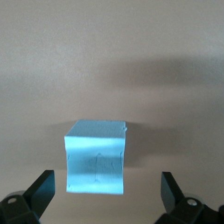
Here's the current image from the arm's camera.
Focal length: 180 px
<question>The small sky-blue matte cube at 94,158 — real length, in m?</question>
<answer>Approximately 0.078 meters.</answer>
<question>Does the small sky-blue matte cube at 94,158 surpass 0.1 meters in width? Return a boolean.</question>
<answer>false</answer>
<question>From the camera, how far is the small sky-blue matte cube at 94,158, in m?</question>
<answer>Maybe 0.169 meters.</answer>
